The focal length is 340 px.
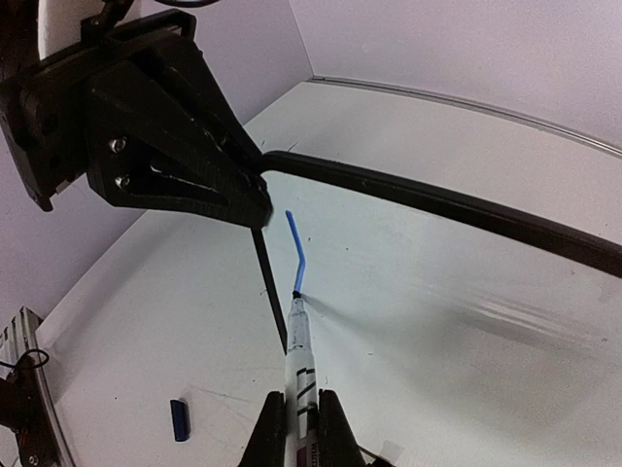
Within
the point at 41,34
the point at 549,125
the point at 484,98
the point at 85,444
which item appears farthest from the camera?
the point at 484,98

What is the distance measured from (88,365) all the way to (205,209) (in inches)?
14.77

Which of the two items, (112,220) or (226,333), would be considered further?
(112,220)

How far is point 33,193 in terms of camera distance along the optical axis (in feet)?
0.36

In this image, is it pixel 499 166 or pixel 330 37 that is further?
pixel 330 37

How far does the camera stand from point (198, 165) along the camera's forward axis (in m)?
0.11

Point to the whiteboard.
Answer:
[437, 292]

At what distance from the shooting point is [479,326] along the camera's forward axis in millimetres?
86

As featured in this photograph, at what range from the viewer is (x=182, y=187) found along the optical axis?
5.09 inches

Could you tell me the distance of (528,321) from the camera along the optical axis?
7.3 centimetres

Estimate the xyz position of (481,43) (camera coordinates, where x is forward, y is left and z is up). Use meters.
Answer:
(0.391, -0.262, 0.282)

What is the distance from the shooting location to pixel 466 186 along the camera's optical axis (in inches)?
13.85

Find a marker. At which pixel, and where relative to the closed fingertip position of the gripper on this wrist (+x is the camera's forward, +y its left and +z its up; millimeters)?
[296,336], offset (20, 5, 15)

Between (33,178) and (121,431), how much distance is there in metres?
0.31

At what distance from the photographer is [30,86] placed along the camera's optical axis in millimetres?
79

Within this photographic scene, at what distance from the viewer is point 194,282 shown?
385 millimetres

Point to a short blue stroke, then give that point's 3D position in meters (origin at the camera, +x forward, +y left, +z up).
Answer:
(302,255), at (0.122, 0.000, -0.008)

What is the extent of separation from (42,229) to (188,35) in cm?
46.3

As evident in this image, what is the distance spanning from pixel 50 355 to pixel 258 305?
0.36m

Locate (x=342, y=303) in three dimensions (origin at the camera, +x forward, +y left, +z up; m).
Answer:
(0.123, -0.014, -0.026)
